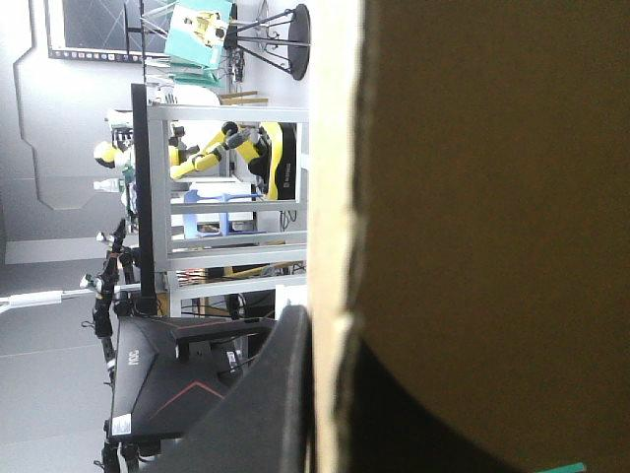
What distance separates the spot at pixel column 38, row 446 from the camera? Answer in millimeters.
It's 3267mm away.
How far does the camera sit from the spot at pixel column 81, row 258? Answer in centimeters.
539.3cm.
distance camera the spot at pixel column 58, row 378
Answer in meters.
I'd estimate 3.851m.
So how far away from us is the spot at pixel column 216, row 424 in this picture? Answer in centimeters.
I'd estimate 7.0cm.
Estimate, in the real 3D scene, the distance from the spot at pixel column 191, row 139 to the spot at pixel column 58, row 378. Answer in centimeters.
That's roughly 217.0cm.
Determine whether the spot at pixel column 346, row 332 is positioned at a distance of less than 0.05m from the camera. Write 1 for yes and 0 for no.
0
